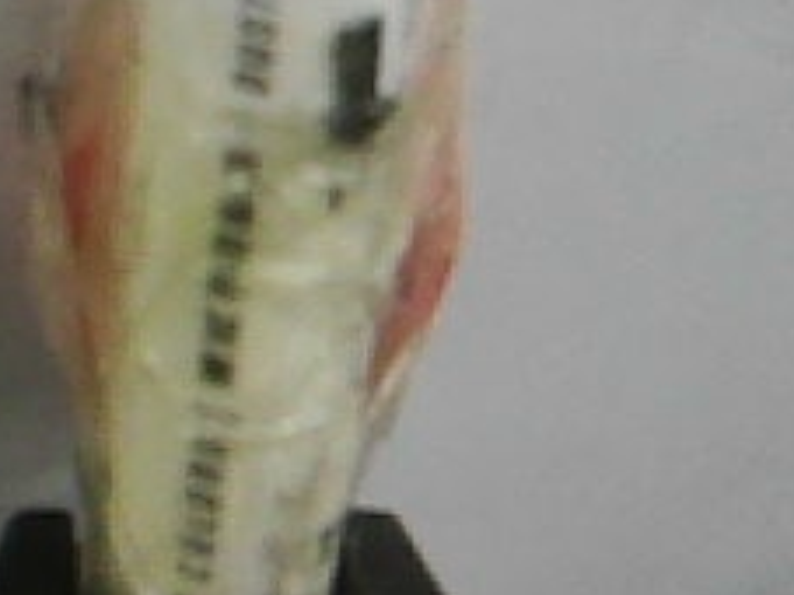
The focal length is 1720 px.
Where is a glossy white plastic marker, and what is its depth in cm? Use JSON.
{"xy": [250, 225], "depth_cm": 9.0}
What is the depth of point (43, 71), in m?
0.110
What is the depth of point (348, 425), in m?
0.098
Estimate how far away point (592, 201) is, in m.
0.134
